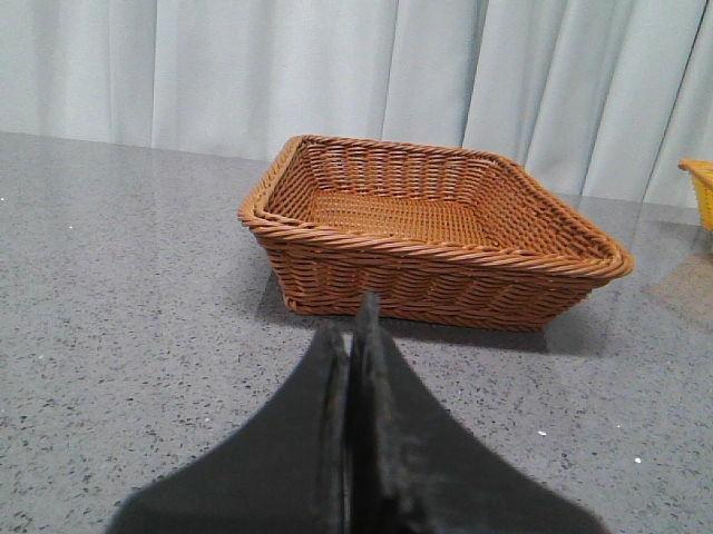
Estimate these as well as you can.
the empty brown wicker basket at (435, 250) camera distance (centimetres)	30.6
viewer distance to the spot at (246, 293) (centimetres)	37.4
far object the spot at (446, 269) vs the spot at (391, 422)	spot at (446, 269)
front-most of the spot at (422, 187), the spot at (266, 343)	spot at (266, 343)
Distance (the empty brown wicker basket at (435, 250), the spot at (165, 417)) (centimetres)	16.0
the spot at (588, 137) depth (from camera) (centimetres)	79.4
measured distance the spot at (446, 269) to the spot at (422, 187) (centimetres)	31.5
